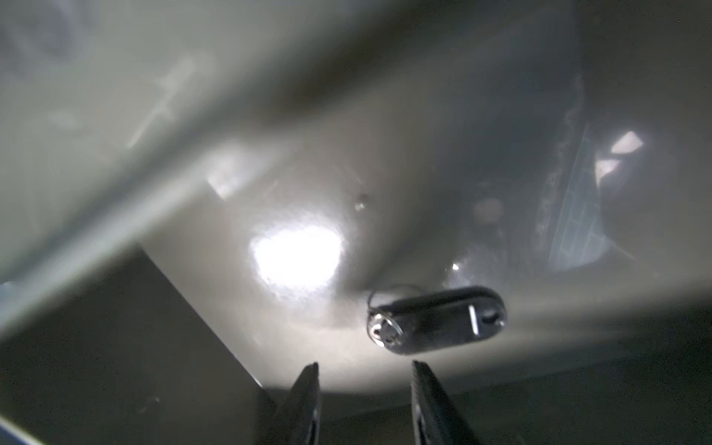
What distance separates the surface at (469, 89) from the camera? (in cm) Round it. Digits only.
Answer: 8
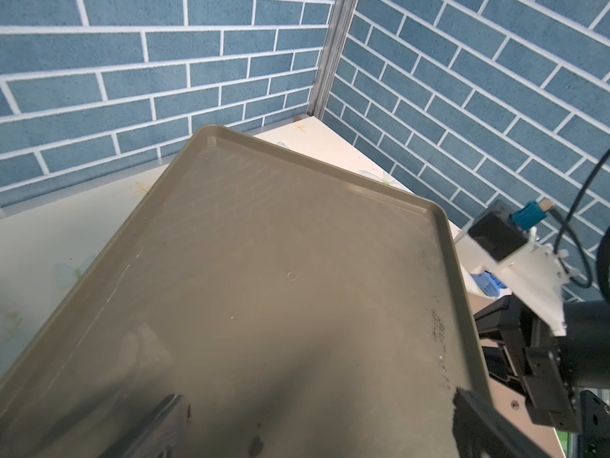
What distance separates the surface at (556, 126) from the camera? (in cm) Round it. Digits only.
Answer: 46
